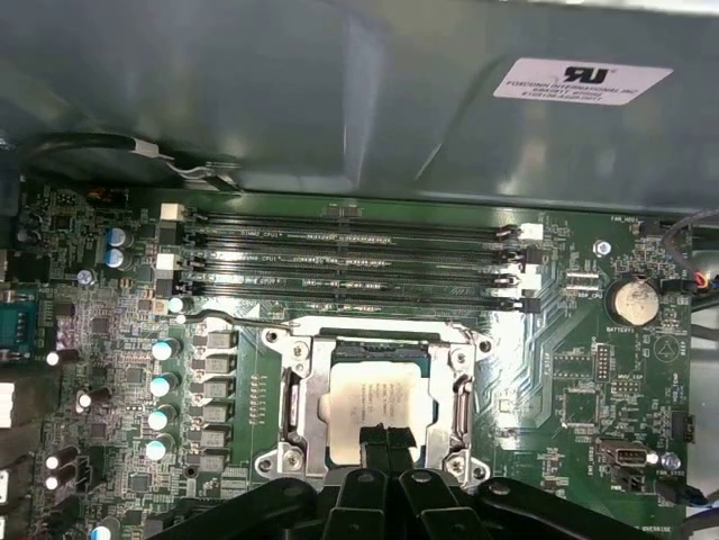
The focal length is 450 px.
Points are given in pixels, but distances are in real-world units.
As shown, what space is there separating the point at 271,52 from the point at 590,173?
0.385 ft

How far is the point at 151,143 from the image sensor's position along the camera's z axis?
15.4 centimetres

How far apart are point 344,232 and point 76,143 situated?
10.4cm

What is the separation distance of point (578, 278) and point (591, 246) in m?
0.016

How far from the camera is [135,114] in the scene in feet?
0.420

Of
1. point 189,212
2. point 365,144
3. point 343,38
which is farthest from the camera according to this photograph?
point 189,212

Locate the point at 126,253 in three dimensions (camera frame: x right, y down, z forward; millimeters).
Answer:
(-101, -9, 192)

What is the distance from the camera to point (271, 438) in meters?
0.195

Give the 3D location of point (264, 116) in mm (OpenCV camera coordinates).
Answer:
(-27, -45, 125)

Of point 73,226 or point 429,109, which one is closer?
point 429,109

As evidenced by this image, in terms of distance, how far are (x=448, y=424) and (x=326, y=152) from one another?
4.89 inches

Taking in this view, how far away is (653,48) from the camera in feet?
0.255

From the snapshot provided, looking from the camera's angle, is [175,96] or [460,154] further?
[460,154]

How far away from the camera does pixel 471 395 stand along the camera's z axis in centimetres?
19.4

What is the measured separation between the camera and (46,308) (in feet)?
0.636

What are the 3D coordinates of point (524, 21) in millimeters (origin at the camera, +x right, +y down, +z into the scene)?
(27, -42, 73)

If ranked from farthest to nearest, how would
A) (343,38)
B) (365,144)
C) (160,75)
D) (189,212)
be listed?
1. (189,212)
2. (365,144)
3. (160,75)
4. (343,38)

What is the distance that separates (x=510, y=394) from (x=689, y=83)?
0.145 metres

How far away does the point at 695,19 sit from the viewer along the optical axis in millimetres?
70

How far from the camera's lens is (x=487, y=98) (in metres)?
0.101

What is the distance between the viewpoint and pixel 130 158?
0.160 meters

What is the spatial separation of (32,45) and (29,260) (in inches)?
4.75

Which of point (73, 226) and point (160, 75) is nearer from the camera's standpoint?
point (160, 75)
